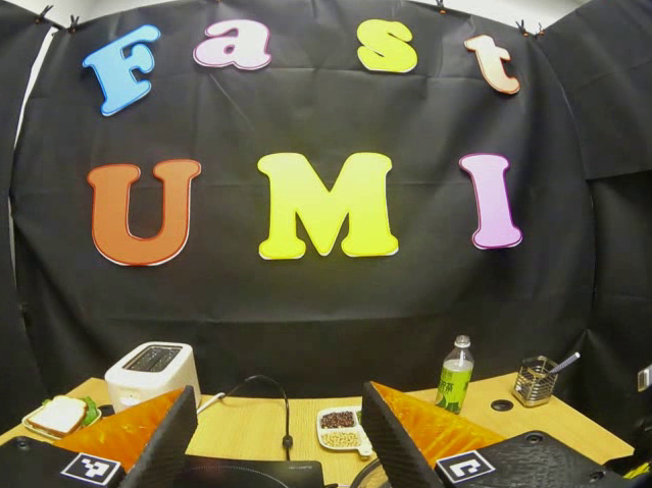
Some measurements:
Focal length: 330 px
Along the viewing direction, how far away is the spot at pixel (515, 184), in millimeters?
From the viewpoint of this photo, the spot at pixel (515, 184) is 792 mm away.

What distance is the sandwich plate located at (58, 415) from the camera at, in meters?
From the viewpoint of this photo, the sandwich plate located at (58, 415) is 0.347 m away.

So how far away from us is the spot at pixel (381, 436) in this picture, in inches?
The range from the camera to the spot at pixel (381, 436) is 4.2 in.

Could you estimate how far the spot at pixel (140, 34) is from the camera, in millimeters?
The z-distance from the camera to the spot at pixel (140, 34) is 685 mm.

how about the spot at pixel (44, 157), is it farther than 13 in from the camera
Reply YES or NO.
YES.

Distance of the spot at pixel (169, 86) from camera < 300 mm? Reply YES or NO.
NO.

